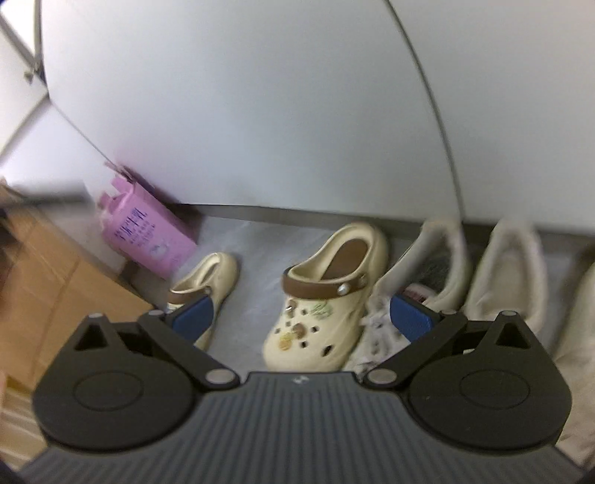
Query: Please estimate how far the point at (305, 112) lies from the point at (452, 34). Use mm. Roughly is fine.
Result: 148 millimetres
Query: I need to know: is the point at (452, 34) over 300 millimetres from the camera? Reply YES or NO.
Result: NO
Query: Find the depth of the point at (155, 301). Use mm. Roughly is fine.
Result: 643 millimetres
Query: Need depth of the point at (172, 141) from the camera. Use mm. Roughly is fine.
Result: 411 millimetres
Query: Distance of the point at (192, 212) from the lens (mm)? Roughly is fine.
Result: 796 millimetres
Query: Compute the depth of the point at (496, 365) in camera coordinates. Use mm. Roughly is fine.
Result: 52 millimetres
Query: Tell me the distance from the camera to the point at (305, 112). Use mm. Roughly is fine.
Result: 233 millimetres
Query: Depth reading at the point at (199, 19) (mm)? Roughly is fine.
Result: 171 millimetres
